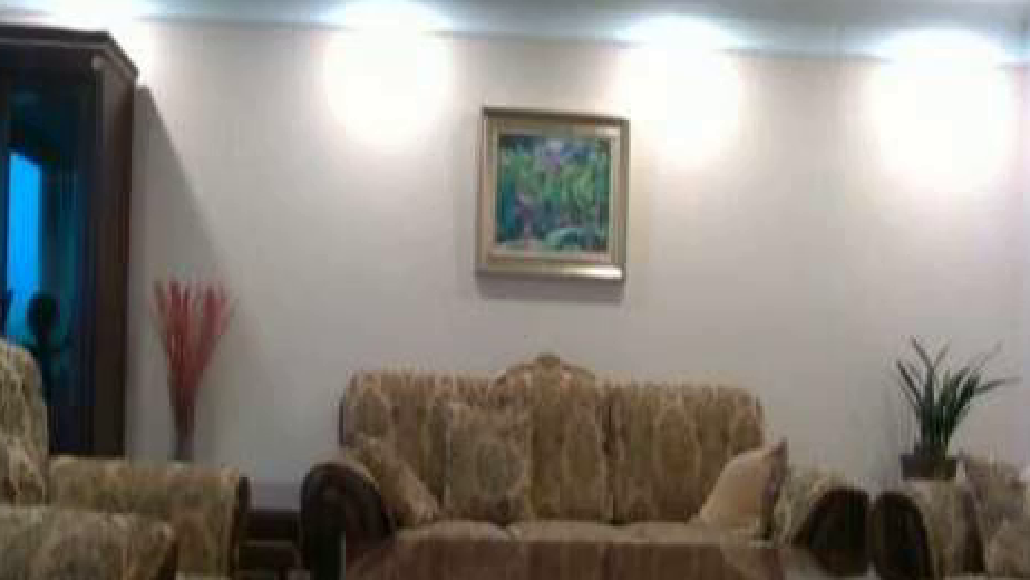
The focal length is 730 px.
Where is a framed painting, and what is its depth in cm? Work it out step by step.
Position in the image: (554, 190)
Edges: (477, 193), (627, 198)
Size in the image = sqrt((627 - 477)^2 + (198 - 193)^2) = 150 px
True size ≈ 78.6 cm
Distance = focal length * true size / size in the image = 730 * 78.6 / 150 = 382.5 cm
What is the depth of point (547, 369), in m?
3.626
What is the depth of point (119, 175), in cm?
351.7
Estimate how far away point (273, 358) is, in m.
3.704
